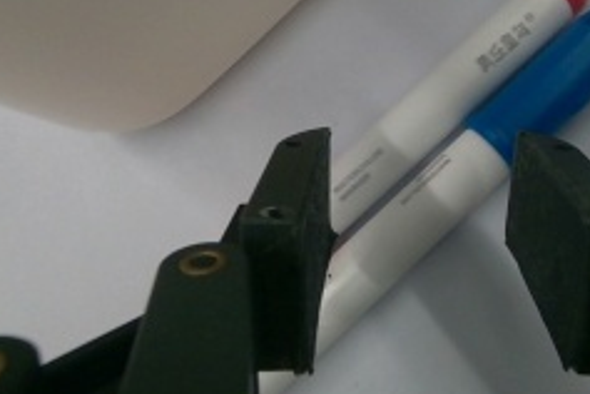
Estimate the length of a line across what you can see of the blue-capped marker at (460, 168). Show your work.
Physical span ≈ 1.5 cm
Opposite edges: (442, 149), (487, 196)
Apparent span = √((487 − 442)² + (196 − 149)²) = 65 px
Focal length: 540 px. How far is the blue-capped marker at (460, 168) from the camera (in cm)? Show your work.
Depth = focal length × physical span / apparent span = 540 × 1.5 / 65 = 12.5 cm
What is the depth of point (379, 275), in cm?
12.1
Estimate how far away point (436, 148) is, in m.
0.130
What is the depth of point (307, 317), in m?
0.076
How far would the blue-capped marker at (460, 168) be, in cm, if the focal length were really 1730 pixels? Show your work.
Depth = focal length × physical span / apparent span = 1730 × 1.5 / 65 = 39.9 cm
